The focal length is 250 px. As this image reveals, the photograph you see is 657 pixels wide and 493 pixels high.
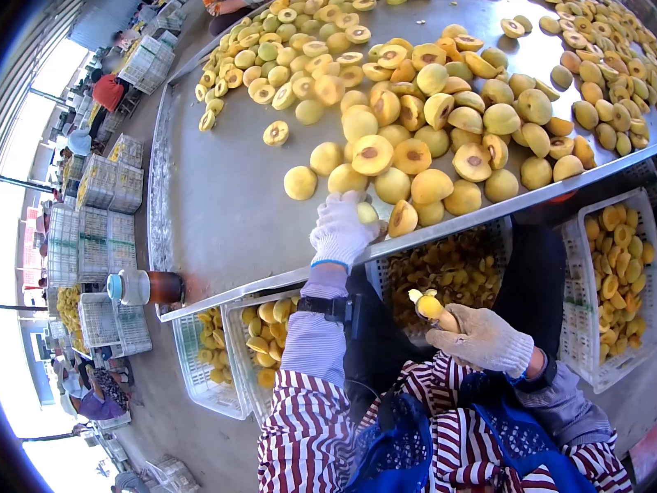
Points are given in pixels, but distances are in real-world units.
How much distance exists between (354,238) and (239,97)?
0.62 metres

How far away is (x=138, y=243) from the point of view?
1.59 metres

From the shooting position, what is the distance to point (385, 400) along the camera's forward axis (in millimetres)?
349

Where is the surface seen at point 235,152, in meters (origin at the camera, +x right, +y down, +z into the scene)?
(-0.266, -0.260, 0.642)

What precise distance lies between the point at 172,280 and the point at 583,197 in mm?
1324

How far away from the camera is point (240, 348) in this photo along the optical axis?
74.0 cm

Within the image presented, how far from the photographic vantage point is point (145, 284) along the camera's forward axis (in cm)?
55.4

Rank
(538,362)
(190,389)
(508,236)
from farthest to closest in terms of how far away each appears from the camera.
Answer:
(190,389)
(508,236)
(538,362)

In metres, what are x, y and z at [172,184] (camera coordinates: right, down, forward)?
(-0.572, -0.221, 0.776)

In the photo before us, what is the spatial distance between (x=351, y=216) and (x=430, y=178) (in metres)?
0.14

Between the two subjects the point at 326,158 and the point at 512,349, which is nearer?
the point at 512,349

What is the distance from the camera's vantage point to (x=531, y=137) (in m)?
0.29

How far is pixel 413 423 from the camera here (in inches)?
11.73

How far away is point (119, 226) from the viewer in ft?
4.83

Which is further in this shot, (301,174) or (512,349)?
(301,174)

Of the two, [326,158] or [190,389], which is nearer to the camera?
[326,158]

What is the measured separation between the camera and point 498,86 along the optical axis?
30.2 centimetres

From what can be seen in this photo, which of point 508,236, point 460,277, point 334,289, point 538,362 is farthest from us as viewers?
point 460,277

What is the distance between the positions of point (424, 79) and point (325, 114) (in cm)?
25.5

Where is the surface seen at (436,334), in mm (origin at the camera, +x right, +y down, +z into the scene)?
(121, 102, 256)

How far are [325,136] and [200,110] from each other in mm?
557

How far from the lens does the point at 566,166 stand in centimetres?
26.2

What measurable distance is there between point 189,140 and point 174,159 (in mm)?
108
